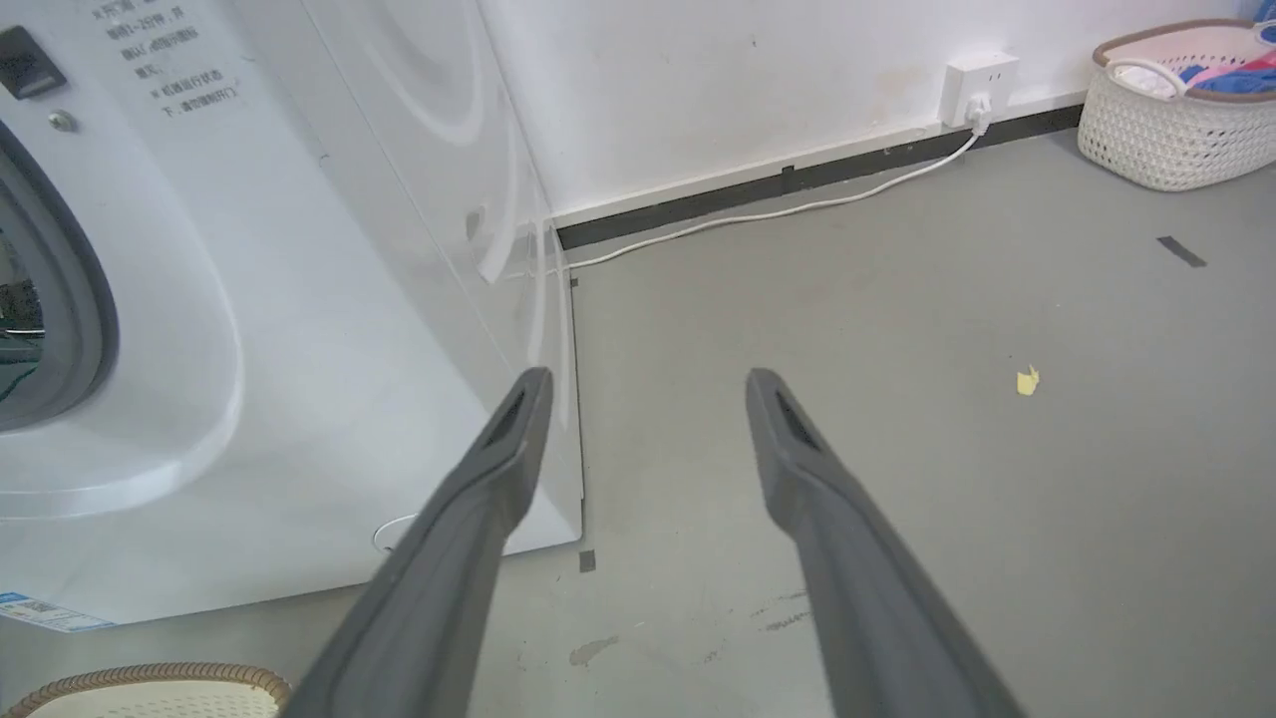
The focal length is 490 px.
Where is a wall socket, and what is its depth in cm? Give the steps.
Location: (981, 73)
Opposite edges: (944, 83), (1009, 95)
Size in pixels = √((1009 − 944)² + (95 − 83)²) = 66 px
Actual size ≈ 10.9 cm
Distance from the camera = focal length × actual size ÷ size in pixels = 490 × 10.9 ÷ 66 = 80.9 cm
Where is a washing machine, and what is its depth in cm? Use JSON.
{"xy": [285, 302], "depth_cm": 24.7}
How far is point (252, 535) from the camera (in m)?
0.398
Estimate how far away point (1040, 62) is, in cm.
77.3
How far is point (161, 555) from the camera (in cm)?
40.7
